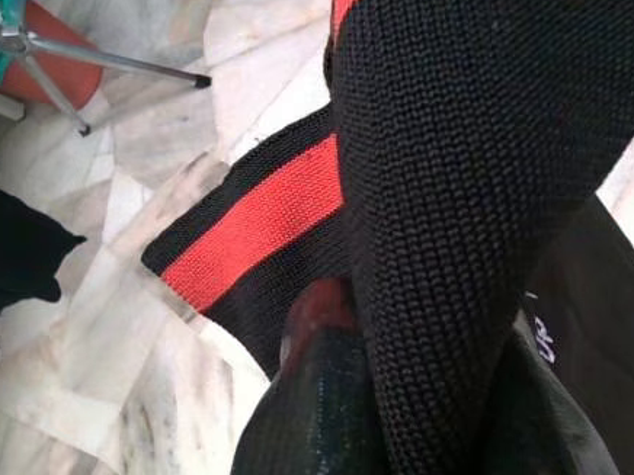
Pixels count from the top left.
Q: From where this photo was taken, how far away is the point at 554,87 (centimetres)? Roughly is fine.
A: It's 6cm away.
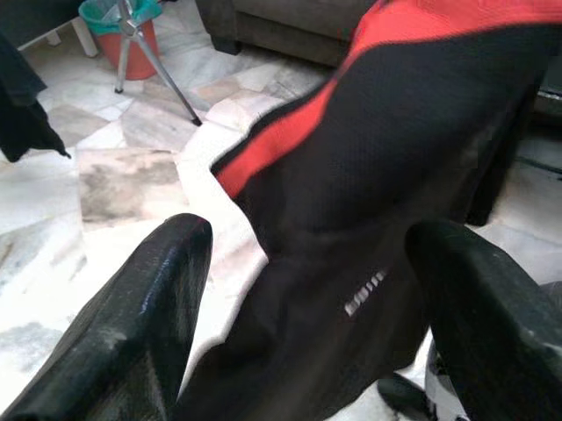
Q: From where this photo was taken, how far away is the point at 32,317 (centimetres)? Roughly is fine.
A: It's 84cm away.
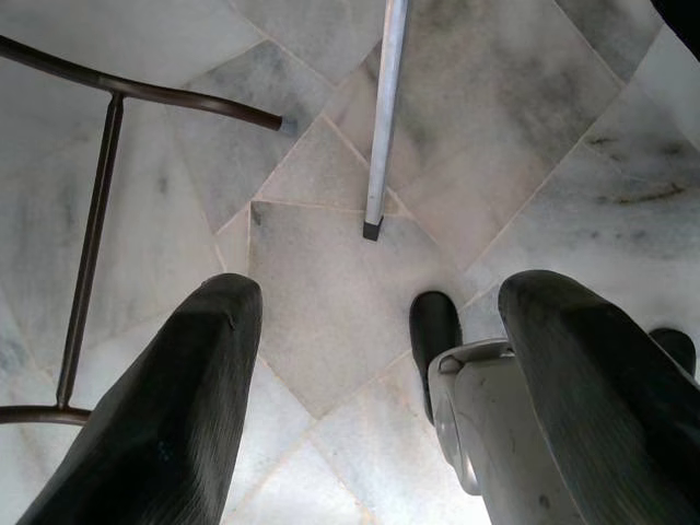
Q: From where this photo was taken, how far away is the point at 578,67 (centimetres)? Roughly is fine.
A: It's 61cm away.
